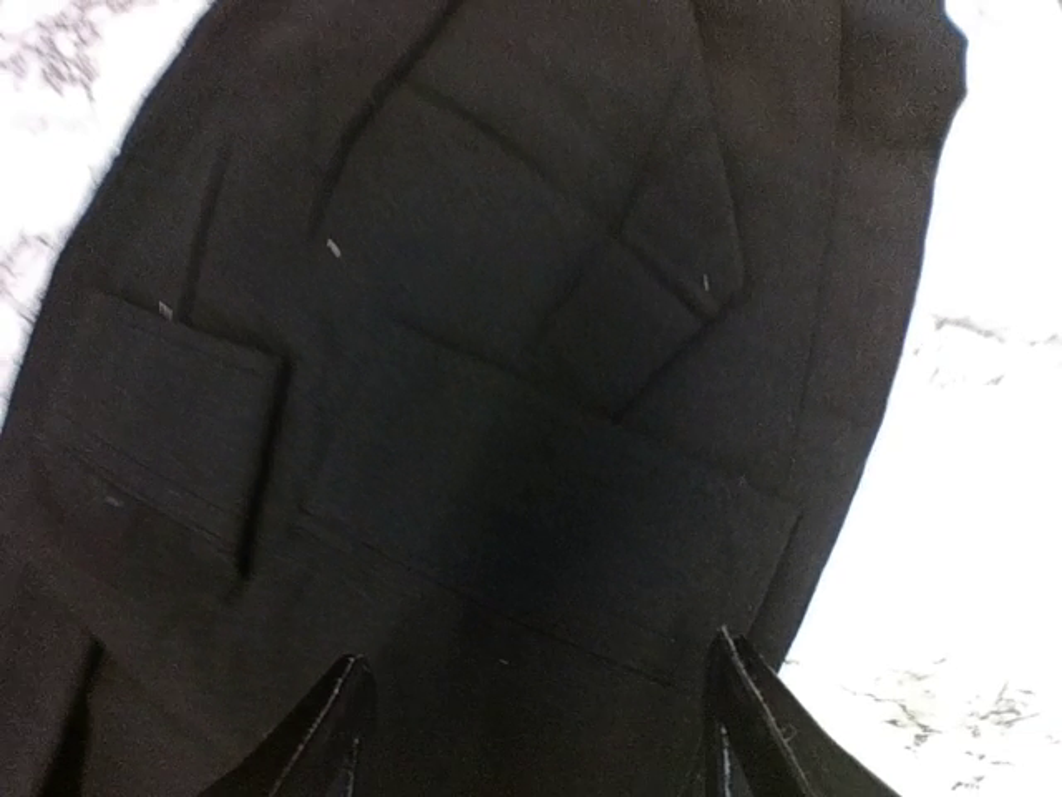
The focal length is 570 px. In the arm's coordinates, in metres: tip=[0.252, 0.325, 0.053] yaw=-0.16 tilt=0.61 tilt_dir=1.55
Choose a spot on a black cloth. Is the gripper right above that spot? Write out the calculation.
Black cloth: at (462, 356)
Where the gripper would land: (536, 635)
Error right in the image ≈ -0.017 m
Error up in the image ≈ 0.067 m
Image right, in the arm's axes = (cos(yaw), sin(yaw)) = (cos(-0.16), sin(-0.16)) = (0.987, -0.159)
Image up, in the arm's axes = (-sin(yaw), cos(yaw)) = (0.159, 0.987)
Move = error right · image right + error up · image up = -0.017 · (0.987, -0.159) + 0.067 · (0.159, 0.987) = (-0.006, 0.069) m
Goal = tip + move = (0.252, 0.325) + (-0.006, 0.069) = (0.246, 0.394) m
Distance to move = √((-0.006)² + 0.069²) = 0.069 m
Lined up (within 0.02 m)? 0.069 ≥ 0.02, so no
